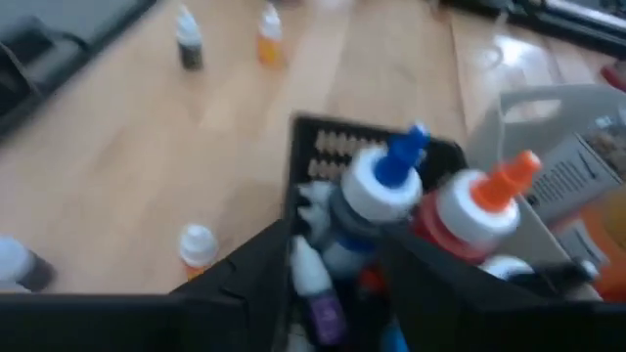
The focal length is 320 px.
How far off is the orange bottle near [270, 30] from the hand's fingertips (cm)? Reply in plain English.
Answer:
About 23.3 centimetres from the orange bottle near [270, 30].
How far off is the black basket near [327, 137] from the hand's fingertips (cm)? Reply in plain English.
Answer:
About 10.1 centimetres from the black basket near [327, 137].
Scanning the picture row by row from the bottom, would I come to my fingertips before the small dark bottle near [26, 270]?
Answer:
No.
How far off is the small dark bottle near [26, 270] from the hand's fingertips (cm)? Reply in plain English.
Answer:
About 14.6 centimetres from the small dark bottle near [26, 270].
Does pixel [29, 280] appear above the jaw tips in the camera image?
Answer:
No.
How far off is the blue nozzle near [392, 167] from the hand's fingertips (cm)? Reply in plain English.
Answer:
About 3.1 centimetres from the blue nozzle near [392, 167].
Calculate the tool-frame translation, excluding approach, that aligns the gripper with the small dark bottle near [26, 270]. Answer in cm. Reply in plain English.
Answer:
The in-plane displacement from the gripper axis to the small dark bottle near [26, 270] amounts to 14.0 centimetres left and 3.4 centimetres down.
